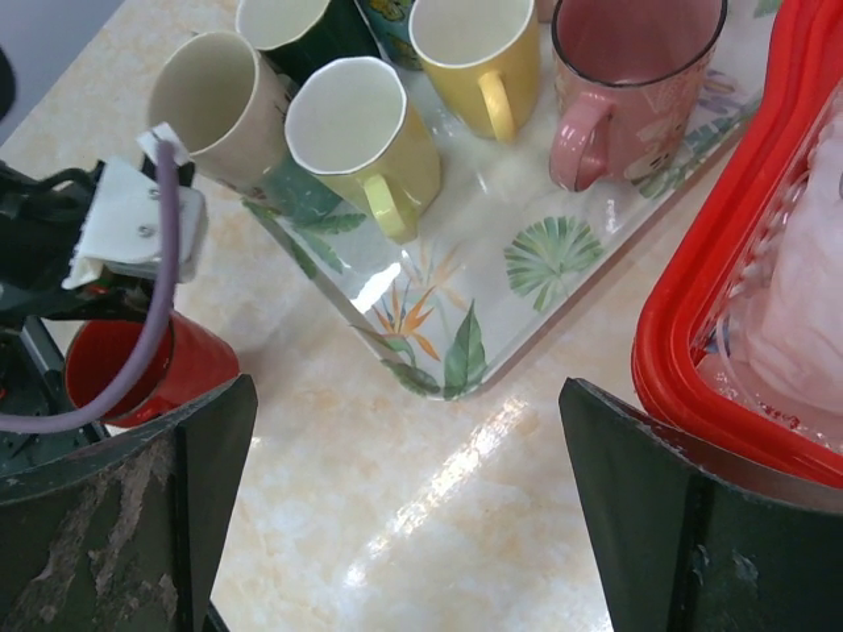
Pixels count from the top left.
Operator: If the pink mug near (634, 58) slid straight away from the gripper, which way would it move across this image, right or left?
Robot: right
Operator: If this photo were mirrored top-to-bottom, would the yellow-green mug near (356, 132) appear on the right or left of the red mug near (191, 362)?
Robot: right
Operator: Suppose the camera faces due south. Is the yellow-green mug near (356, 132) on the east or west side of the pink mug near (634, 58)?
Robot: east
